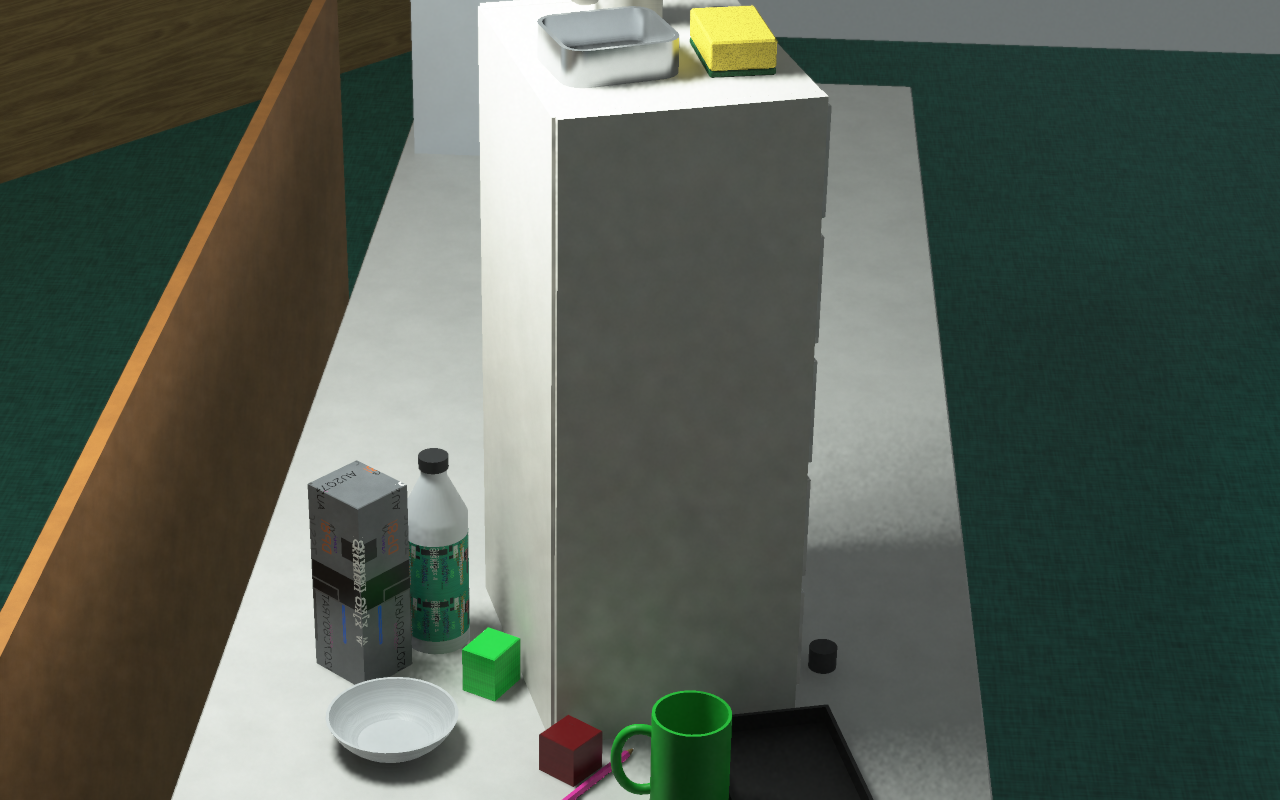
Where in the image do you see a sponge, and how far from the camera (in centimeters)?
[733, 41], 222.3 centimeters

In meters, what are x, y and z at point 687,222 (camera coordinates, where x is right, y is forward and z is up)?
(0.041, 2.218, 0.155)

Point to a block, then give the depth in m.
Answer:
(491, 664), 2.484 m

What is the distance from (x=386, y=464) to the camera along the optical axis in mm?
2921

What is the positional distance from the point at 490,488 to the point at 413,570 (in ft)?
0.410

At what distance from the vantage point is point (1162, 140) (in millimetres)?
6320

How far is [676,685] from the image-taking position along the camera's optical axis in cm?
244.5

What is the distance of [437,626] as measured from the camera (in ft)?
8.403

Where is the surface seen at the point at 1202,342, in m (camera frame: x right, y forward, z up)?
(1.176, 5.324, 0.120)

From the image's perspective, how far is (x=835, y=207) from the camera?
141.60 inches

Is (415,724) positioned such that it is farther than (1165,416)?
No

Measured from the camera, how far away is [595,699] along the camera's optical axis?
242.6 cm

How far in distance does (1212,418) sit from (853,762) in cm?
281.1

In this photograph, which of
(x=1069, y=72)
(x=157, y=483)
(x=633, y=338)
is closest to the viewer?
(x=633, y=338)

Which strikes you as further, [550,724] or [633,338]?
[550,724]

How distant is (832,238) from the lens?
350.2cm

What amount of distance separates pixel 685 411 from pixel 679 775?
12.89 inches

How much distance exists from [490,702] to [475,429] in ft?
1.846

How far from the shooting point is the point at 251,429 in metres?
3.455
